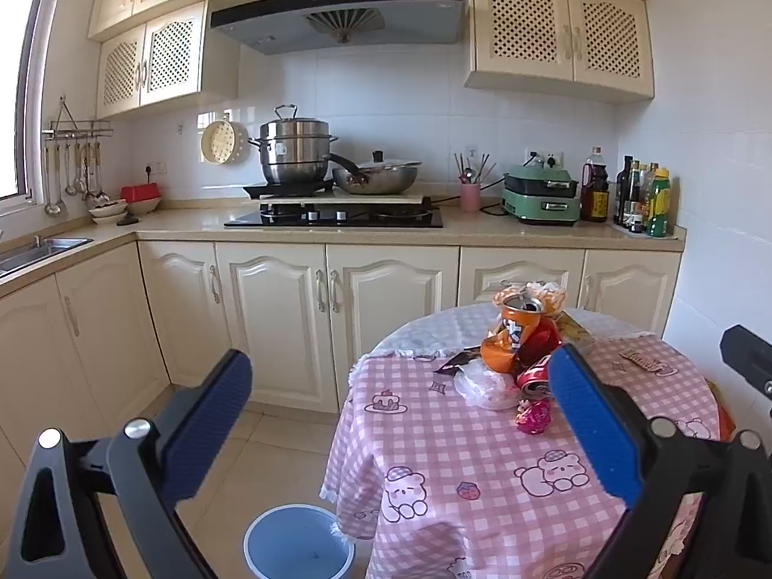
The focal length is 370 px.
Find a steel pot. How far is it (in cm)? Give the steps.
Location: (381, 177)
Endpoints: (332, 175), (418, 170)
Size in pixels = sqrt((418 - 332)^2 + (175 - 170)^2) = 86 px
Actual size: about 30.0 cm
Depth = focal length * actual size / size in pixels = 370 * 30.0 / 86 = 129.1 cm
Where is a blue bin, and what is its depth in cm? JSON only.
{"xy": [305, 555], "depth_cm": 67.3}
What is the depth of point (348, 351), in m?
1.18
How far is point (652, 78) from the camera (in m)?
1.08
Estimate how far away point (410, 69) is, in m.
1.45
